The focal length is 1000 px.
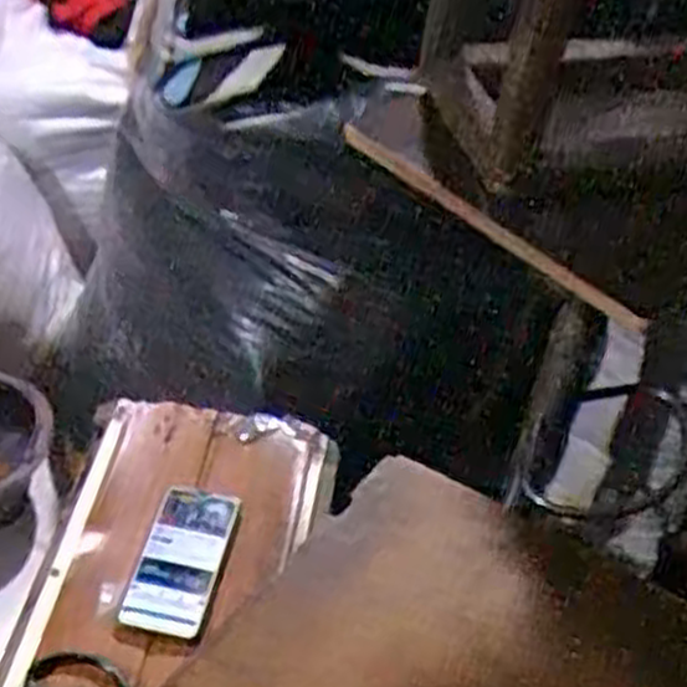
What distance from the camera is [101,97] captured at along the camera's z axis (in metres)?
1.734

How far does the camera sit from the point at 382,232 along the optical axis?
1132 millimetres

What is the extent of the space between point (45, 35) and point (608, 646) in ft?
5.311

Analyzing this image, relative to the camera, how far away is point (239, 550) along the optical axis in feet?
2.914

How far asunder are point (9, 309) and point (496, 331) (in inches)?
32.08

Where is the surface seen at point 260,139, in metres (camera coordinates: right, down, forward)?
(-0.096, -0.226, 1.174)

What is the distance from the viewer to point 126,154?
140.7 cm

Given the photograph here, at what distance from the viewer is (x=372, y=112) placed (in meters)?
1.080

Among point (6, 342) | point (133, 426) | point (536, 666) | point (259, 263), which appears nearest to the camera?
point (536, 666)

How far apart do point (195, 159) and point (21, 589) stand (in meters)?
0.730

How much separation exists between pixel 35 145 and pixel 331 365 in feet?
2.611

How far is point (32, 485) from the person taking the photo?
1.569m

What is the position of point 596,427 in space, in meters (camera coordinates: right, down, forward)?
(0.391, 0.135, 1.553)

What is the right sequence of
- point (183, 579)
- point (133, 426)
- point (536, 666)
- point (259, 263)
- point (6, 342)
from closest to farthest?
point (536, 666), point (183, 579), point (133, 426), point (259, 263), point (6, 342)

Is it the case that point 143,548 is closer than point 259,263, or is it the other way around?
point 143,548

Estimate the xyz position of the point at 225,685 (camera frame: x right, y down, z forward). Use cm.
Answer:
(-7.2, 20.9, 58.5)

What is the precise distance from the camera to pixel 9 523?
1551 millimetres

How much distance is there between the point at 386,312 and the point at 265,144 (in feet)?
0.780

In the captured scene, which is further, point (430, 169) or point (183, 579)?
point (430, 169)

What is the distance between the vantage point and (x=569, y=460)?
5.378ft

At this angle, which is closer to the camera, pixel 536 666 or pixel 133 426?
pixel 536 666

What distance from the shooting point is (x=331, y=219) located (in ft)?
3.814

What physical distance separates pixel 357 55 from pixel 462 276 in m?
0.265
